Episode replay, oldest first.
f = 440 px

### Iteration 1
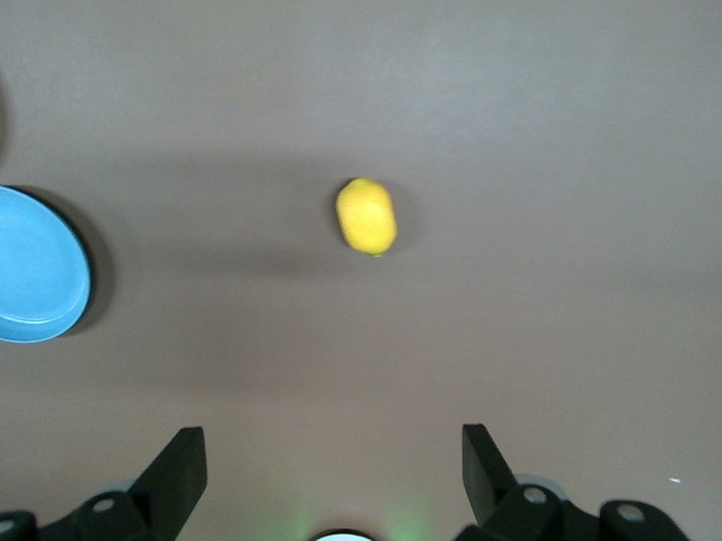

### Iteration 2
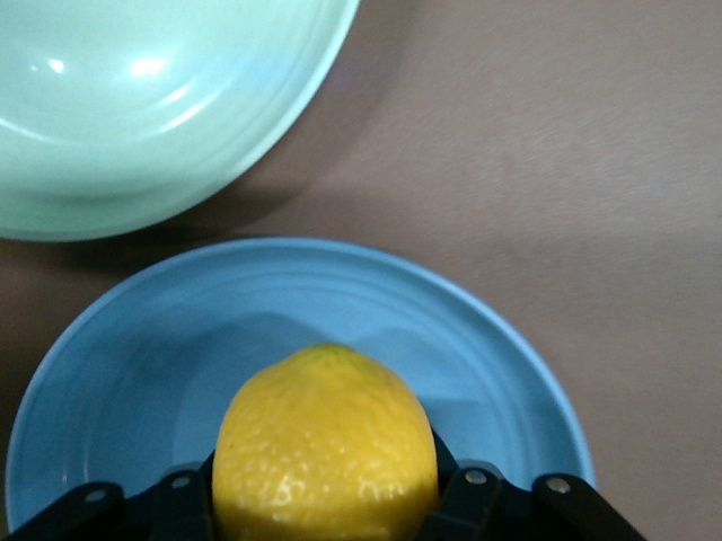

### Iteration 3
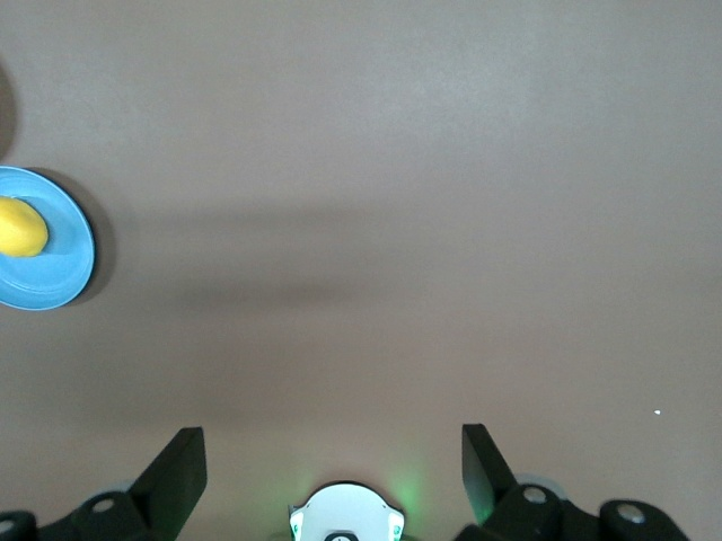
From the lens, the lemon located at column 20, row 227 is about 54.8cm away.
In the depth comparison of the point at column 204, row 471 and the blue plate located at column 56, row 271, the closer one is the point at column 204, row 471.
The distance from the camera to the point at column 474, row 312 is 61.7cm.
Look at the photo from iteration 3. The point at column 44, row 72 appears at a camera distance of 54.4cm.
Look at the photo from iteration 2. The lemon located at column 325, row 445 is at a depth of 10.8cm.
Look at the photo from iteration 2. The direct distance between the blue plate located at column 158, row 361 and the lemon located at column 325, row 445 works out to 8.5cm.
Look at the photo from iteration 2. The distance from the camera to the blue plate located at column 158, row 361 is 16.0cm.
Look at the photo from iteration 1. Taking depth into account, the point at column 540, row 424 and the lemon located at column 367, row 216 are 39.0cm apart.
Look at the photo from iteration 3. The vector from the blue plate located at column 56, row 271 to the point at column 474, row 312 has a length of 59.1cm.
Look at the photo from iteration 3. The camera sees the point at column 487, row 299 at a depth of 61.1cm.
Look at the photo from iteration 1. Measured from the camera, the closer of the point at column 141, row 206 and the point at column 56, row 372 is the point at column 141, row 206.
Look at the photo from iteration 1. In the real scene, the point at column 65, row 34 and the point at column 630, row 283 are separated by 70.1cm, point to point.
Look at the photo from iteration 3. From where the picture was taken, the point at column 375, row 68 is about 52.8cm away.
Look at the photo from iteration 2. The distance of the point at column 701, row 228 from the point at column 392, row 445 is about 13.5cm.
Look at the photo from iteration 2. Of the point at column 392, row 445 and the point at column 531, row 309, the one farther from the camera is the point at column 531, row 309.
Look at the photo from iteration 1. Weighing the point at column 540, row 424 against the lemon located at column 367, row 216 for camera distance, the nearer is the lemon located at column 367, row 216.
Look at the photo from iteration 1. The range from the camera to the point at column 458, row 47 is 45.4cm.
